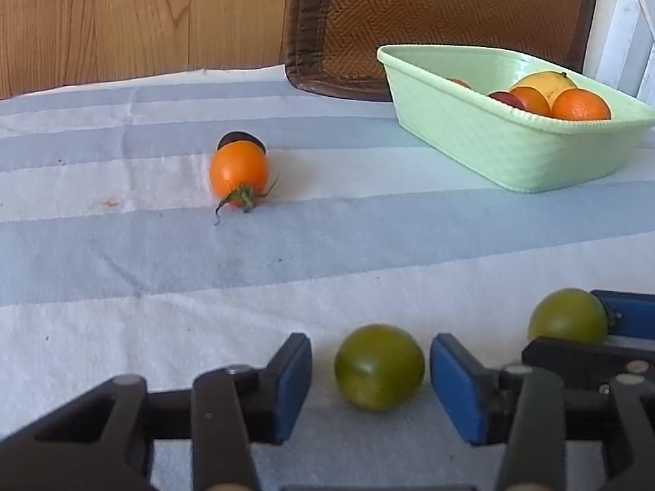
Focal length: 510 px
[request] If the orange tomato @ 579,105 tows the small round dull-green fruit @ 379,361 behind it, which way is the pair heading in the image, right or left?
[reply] Right.
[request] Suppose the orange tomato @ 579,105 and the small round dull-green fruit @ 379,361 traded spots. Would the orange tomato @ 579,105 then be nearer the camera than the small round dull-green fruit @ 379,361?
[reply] Yes.
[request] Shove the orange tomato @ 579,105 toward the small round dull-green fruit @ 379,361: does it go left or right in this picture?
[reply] Left.
